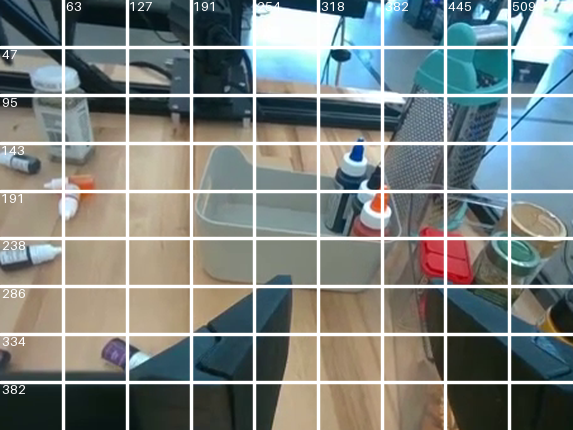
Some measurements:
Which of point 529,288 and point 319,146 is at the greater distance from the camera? Farther: point 319,146
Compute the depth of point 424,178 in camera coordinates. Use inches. It's 18.6 in away.
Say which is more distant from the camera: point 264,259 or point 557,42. Looks like point 557,42.
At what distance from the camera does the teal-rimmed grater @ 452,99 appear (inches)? Its depth is about 16.3 in.
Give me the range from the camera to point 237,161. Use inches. Somewhere near 18.8 in.
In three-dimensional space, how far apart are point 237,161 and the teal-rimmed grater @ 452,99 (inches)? About 9.6 in, straight-line.
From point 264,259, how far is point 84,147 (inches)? Somewhere around 11.8 in.
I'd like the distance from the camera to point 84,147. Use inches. I'd estimate 21.2 in.
